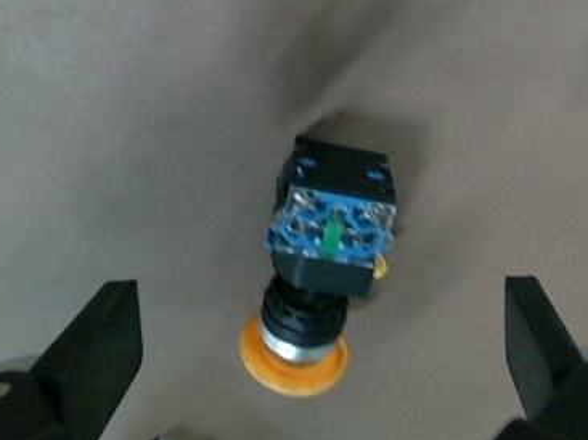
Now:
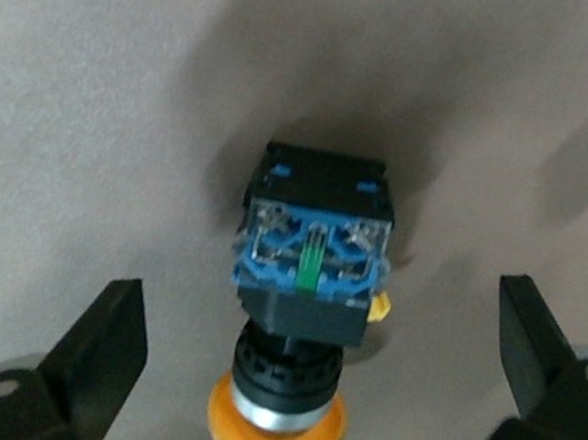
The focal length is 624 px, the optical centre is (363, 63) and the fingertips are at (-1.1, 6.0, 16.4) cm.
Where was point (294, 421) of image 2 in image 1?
[310, 353]
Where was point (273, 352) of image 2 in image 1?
[297, 301]
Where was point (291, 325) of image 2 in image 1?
[314, 281]
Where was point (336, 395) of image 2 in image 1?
[341, 334]
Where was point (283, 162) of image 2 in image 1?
[309, 156]
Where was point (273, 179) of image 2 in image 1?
[304, 169]
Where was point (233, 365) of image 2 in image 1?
[262, 308]
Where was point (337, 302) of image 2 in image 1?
[351, 263]
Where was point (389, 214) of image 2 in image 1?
[393, 198]
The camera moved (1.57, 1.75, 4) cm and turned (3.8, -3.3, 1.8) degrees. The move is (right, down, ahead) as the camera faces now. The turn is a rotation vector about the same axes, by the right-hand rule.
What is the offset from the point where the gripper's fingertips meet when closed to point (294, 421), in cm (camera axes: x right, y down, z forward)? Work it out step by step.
Match in image 1: (310, 353)
Lens distortion: small
With the camera's turn undone = (310, 353) rotated by (-3.8, 3.3, -1.8) degrees = (355, 405)
Shift in x = 355 - 294 = 61 px
Pixels from centre = 355 - 363 = -8 px
Depth = (focal length · move right - pixels from centre · move ahead) / shift = (624 · 1.57 - (-8) · 4) / 61 = (979.68 - (-32)) / 61 = 1011.68 / 61 = 16.6 cm
Right of the camera = (x - centre x) · depth / focal length = (294 - 363) · 16.6 / 624 = -1.8 cm
Down from the camera = (y - centre y) · depth / focal length = (421 - 63) · 16.6 / 624 = 9.5 cm
From the fingertips = (right, down, depth) - fingertips = (-1.8, 9.5, 16.6) - (-1.1, 6.0, 16.4) = (-0.7, 3.5, 0.2) cm
Is that point where the fingertips would close? no
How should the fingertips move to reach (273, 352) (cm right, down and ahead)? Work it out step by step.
Match in image 1: (297, 301)
Lens distortion: small
With the camera's turn undone = (297, 301) rotated by (-3.8, 3.3, -1.8) degrees = (340, 350)
Shift in x = 340 - 273 = 67 px
Pixels from centre = 340 - 363 = -23 px
Depth = (focal length · move right - pixels from centre · move ahead) / shift = (624 · 1.57 - (-23) · 4) / 67 = (979.68 - (-92)) / 67 = 1071.68 / 67 = 16.0 cm
Right of the camera = (x - centre x) · depth / focal length = (273 - 363) · 16.0 / 624 = -2.3 cm
Down from the camera = (y - centre y) · depth / focal length = (352 - 63) · 16.0 / 624 = 7.4 cm
From the fingertips = (right, down, depth) - fingertips = (-2.3, 7.4, 16.0) - (-1.1, 6.0, 16.4) = (-1.2, 1.4, -0.4) cm
Is that point where the fingertips would close? maybe
